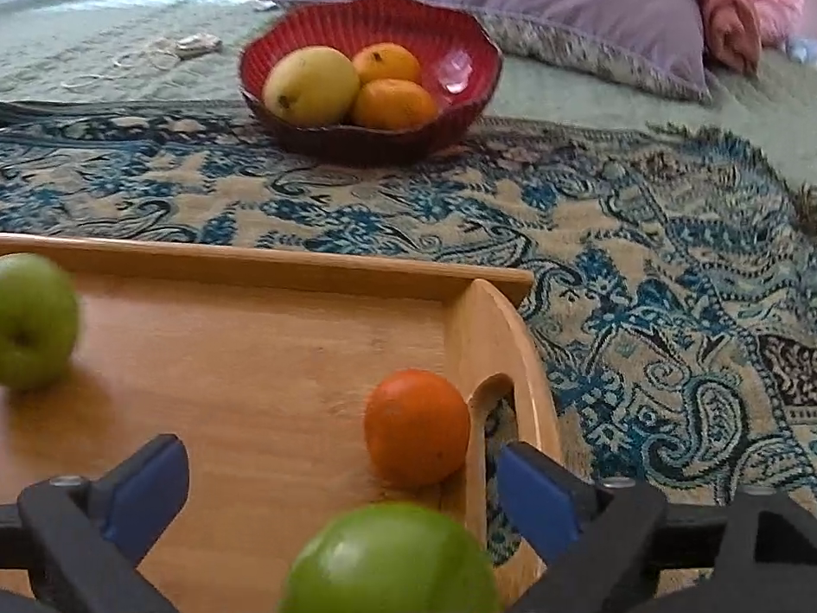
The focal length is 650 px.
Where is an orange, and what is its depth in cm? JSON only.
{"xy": [418, 420], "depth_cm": 20.7}
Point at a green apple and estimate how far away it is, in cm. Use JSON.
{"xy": [18, 307], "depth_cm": 23.6}
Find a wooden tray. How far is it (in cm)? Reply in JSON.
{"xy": [249, 354], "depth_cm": 28.3}
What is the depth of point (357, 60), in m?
0.525
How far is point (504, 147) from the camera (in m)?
0.493
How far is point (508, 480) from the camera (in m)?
0.123
